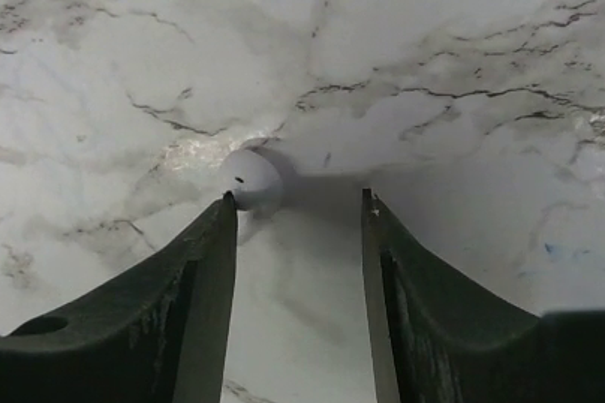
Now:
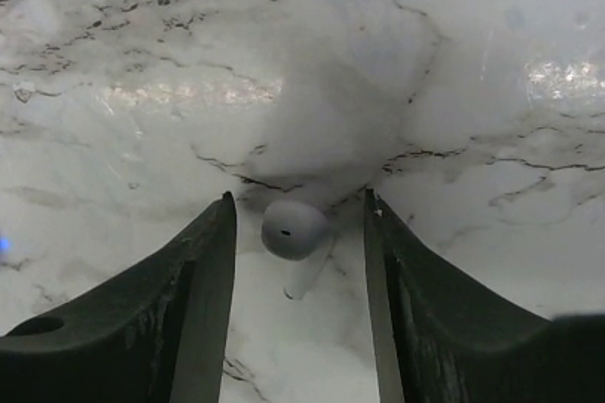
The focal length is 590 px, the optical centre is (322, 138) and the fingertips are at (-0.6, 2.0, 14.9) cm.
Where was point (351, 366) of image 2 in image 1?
[289, 325]
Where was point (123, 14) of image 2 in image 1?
out of view
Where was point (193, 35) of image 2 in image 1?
out of view
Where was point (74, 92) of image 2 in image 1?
[28, 48]
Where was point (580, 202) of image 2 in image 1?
[487, 132]
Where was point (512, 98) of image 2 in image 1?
[407, 24]
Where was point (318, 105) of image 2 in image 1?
[233, 46]
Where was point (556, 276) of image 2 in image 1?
[476, 214]
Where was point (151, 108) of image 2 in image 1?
[92, 59]
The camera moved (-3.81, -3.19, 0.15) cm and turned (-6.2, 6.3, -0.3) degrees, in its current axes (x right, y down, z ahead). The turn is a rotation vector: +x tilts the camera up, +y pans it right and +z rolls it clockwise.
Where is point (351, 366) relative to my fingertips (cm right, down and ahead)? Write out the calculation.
Same point in image 1: (289, 325)
Lens distortion: small
Without the rotation = (289, 325) rotated by (6.2, -6.3, 0.3) degrees = (224, 258)
Shift in x = 224 - 351 = -127 px
Pixels from centre = 224 - 322 = -98 px
Depth = (focal length * move right - pixels from centre * move ahead) / shift = (590 * (-3.81) - (-98) * 0.15) / (-127) = (-2247.9 - (-14.7)) / (-127) = -2233.2 / (-127) = 17.6 cm
Right of the camera = (x - centre x) * depth / focal length = (351 - 322) * 17.6 / 590 = 0.9 cm
Down from the camera = (y - centre y) * depth / focal length = (366 - 138) * 17.6 / 590 = 6.8 cm
Offset = (right, down, depth) - fingertips = (0.9, 6.8, 17.6) - (-0.6, 2.0, 14.9) = (1.5, 4.8, 2.7) cm
Is that point where the fingertips would close? no
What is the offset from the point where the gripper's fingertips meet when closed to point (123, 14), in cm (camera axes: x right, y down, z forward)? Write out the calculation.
Same point in image 1: out of view, so can't triangulate
Depth by eye ~ 14.2 cm
Right of the camera = (x - centre x) * depth / focal length = (123 - 322) * 14.2 / 590 = -4.8 cm
Down from the camera = (y - centre y) * depth / focal length = (14 - 138) * 14.2 / 590 = -3.0 cm
Offset = (right, down, depth) - fingertips = (-4.8, -3.0, 14.2) - (-0.6, 2.0, 14.9) = (-4.2, -5.0, -0.7) cm
Is that point where the fingertips would close? no
